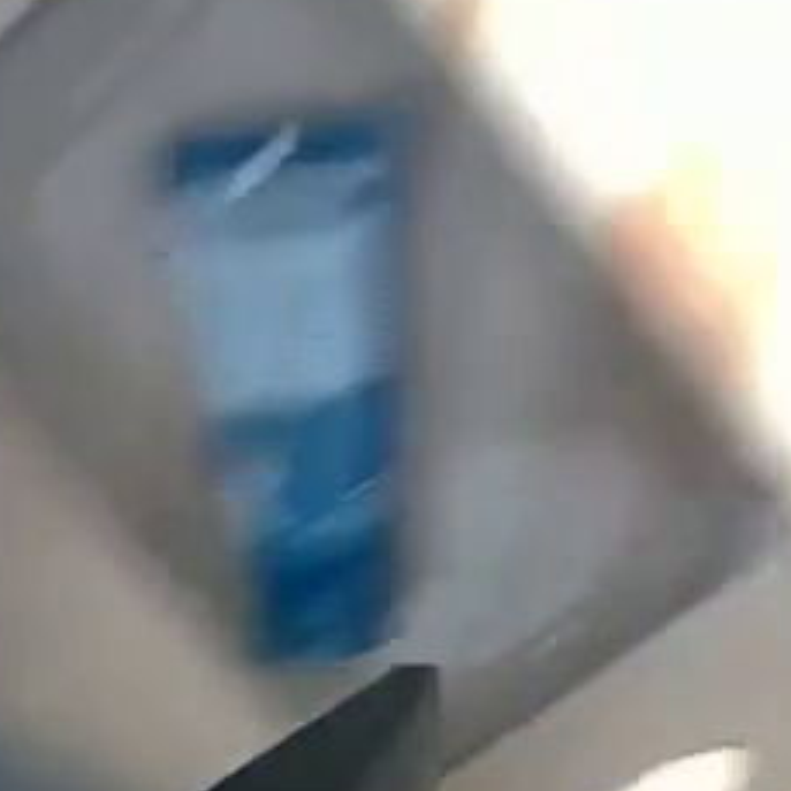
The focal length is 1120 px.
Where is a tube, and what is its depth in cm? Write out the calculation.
Location: (291, 378)
Edge pixels: (284, 115), (284, 661)
Apparent span = 661 - 115 = 546 px
Physical span ≈ 10.8 cm
Depth = focal length · physical span / apparent span = 1120 · 10.8 / 546 = 22.2 cm
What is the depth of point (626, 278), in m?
0.219
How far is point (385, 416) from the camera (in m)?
0.226
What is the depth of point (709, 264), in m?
0.217
